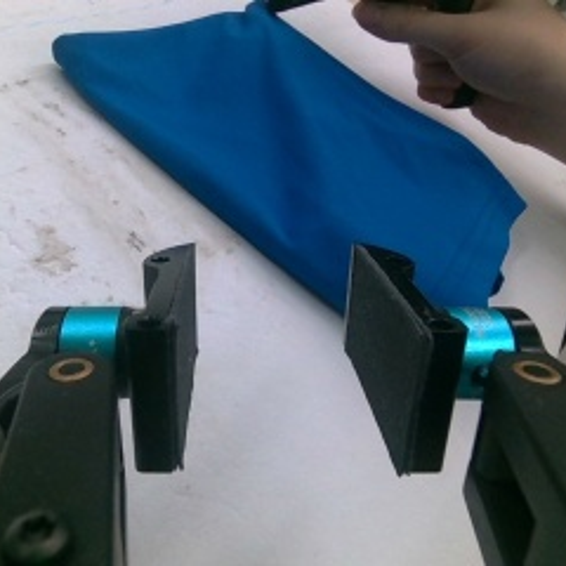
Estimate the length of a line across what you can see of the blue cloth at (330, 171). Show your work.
Real size: about 22.4 cm
Endpoints: (144, 32), (492, 292)
Apparent size = sqrt((492 - 144)^2 + (292 - 32)^2) = 434 px
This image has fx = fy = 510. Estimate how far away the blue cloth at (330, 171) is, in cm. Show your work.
Distance = focal length * real size / apparent size = 510 * 22.4 / 434 = 26.3 cm
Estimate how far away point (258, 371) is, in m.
0.18
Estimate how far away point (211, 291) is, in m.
0.19
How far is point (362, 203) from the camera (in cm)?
25.6
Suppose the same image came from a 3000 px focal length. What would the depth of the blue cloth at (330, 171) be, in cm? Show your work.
Distance = focal length * real size / apparent size = 3000 * 22.4 / 434 = 154.8 cm
